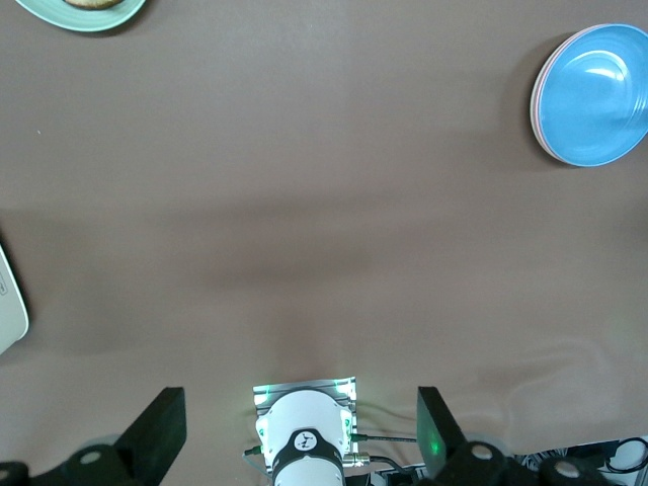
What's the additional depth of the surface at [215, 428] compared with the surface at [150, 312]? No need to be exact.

around 4 inches

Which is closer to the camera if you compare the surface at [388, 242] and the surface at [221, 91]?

the surface at [221, 91]

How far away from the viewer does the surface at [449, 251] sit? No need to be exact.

around 27 inches

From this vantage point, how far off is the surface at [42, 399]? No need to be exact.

around 27 inches

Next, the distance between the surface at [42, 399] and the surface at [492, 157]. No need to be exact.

around 35 inches

